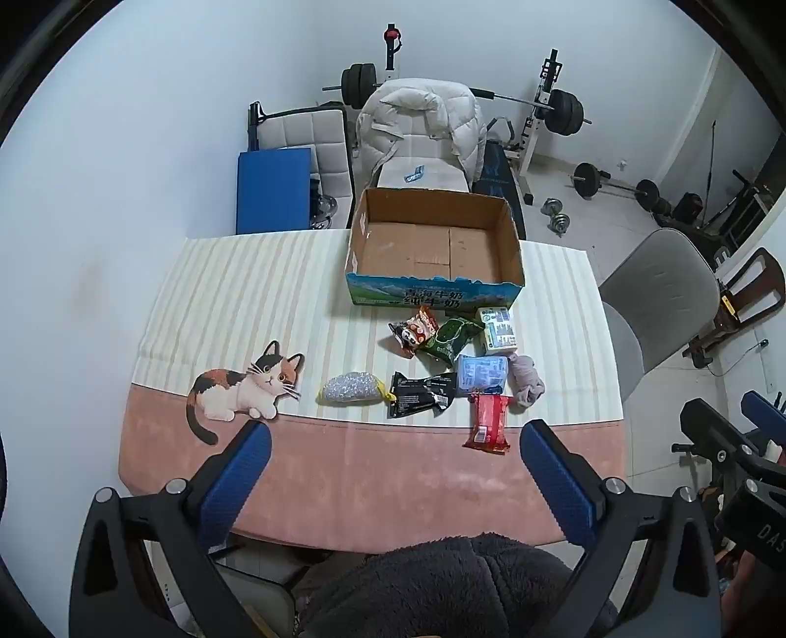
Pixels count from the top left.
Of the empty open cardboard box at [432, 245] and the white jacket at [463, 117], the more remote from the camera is the white jacket.
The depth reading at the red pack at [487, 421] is 19.5 inches.
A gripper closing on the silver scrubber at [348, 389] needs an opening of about 2.2 inches.
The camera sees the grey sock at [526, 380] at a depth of 20.5 inches.
